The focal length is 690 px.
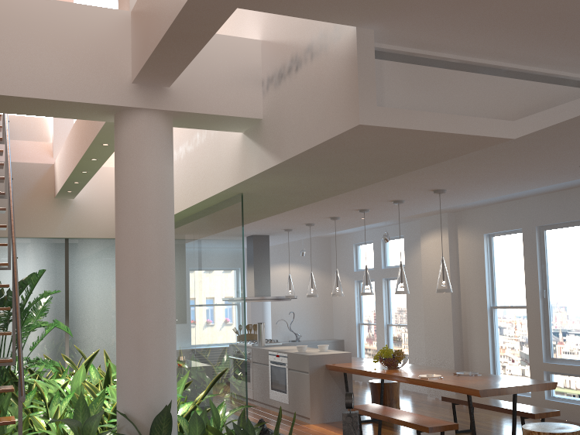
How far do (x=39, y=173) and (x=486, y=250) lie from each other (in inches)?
228

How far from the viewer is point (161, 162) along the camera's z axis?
3.82 m

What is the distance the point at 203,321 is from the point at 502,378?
9.60ft

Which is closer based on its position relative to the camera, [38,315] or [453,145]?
[453,145]

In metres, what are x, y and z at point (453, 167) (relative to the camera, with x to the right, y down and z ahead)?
(1.30, -0.40, 5.48)

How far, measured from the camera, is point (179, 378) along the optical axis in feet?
20.4

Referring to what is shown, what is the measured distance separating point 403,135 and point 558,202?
560 centimetres

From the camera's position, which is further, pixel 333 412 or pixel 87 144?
pixel 333 412

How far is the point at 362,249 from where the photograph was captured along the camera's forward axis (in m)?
12.5

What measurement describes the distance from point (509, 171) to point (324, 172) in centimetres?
226

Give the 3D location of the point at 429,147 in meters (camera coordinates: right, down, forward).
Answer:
(0.71, -0.36, 3.52)

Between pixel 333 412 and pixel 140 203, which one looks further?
pixel 333 412

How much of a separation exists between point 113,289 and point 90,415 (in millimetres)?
4149

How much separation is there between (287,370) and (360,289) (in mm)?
4012

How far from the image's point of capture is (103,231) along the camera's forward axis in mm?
7834

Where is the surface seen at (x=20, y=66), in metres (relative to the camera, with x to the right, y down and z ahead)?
(-1.37, -0.77, 3.55)

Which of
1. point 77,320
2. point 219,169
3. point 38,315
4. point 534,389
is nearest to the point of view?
point 219,169

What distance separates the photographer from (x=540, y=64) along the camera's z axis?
3.63m

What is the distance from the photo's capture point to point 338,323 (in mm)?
13131

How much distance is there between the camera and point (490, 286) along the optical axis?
30.5 ft

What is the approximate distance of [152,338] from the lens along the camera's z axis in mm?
3667

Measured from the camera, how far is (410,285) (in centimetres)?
1093

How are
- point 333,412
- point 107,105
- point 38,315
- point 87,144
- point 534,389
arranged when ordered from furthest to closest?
point 333,412
point 38,315
point 534,389
point 87,144
point 107,105
